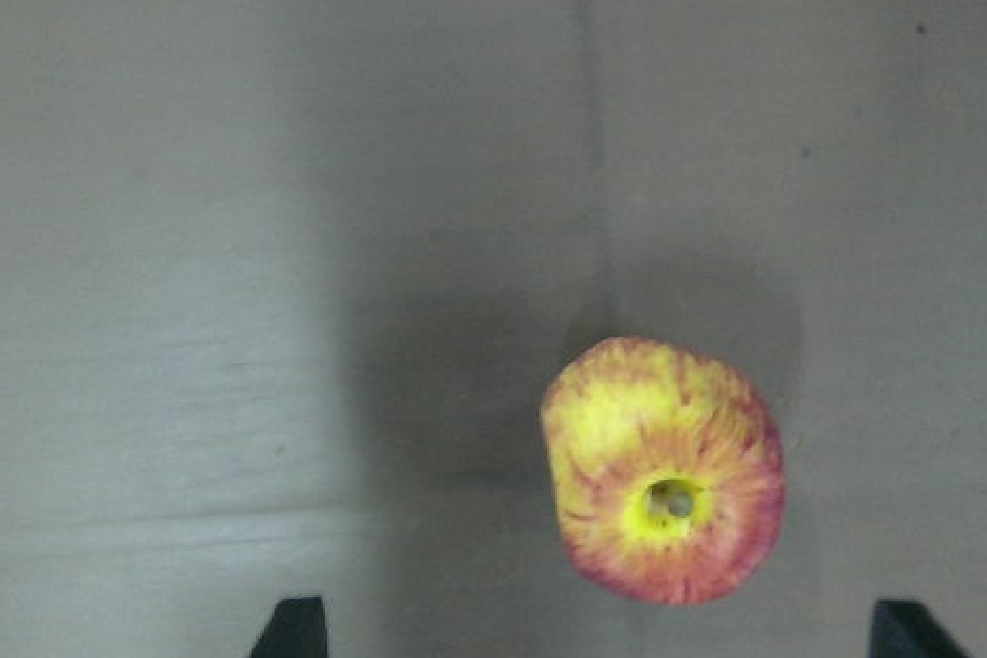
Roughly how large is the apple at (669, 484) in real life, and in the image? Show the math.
Physical size ≈ 7.0 cm
Edge pixels: (646, 340), (688, 602)
Apparent size = √((688 − 646)² + (602 − 340)²) = 265 px
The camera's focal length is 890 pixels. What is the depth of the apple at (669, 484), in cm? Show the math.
Distance = focal length × physical size / apparent size = 890 × 7.0 / 265 = 23.5 cm
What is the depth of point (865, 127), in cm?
27.5
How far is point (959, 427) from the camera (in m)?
0.293
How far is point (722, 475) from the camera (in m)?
0.229
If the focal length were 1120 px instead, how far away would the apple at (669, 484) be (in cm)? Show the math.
Distance = focal length × physical size / apparent size = 1120 × 7.0 / 265 = 29.6 cm
